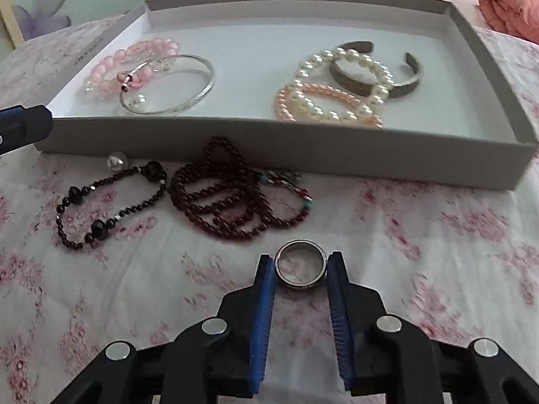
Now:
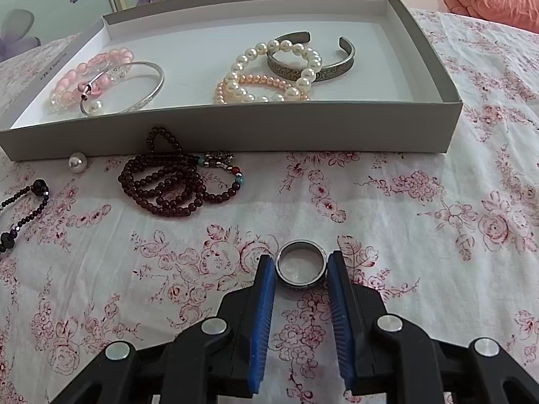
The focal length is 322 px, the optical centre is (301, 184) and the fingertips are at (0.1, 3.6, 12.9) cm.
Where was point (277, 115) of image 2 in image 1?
[353, 138]
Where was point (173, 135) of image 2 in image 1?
[236, 148]
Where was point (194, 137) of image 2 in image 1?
[257, 151]
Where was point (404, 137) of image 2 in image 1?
[480, 173]
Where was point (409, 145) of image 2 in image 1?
[483, 181]
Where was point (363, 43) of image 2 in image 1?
[426, 61]
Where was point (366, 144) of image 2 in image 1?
[441, 177]
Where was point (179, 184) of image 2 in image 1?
[240, 203]
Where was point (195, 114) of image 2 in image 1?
[262, 129]
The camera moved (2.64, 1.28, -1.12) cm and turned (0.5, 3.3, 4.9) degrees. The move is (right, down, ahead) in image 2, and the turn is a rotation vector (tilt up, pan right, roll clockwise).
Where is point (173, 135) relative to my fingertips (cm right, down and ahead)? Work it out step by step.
In image 1: (236, 148)
Lens distortion: too large to triangulate
Depth by eye ≈ 15.9 cm
Right of the camera ≈ -6.7 cm
Down from the camera ≈ -2.6 cm
Offset = (right, down, depth) − fingertips = (-6.7, -2.6, 15.9) − (0.1, 3.6, 12.9) = (-6.8, -6.2, 3.0) cm
Would closing now pinch that exact spot? no
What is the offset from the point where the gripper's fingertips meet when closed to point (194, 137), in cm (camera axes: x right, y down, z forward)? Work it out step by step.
In image 1: (257, 151)
Lens distortion: too large to triangulate
Depth by eye ≈ 16.0 cm
Right of the camera ≈ -5.6 cm
Down from the camera ≈ -2.5 cm
Offset = (right, down, depth) − fingertips = (-5.6, -2.5, 16.0) − (0.1, 3.6, 12.9) = (-5.7, -6.1, 3.1) cm
Would closing now pinch that exact spot? no
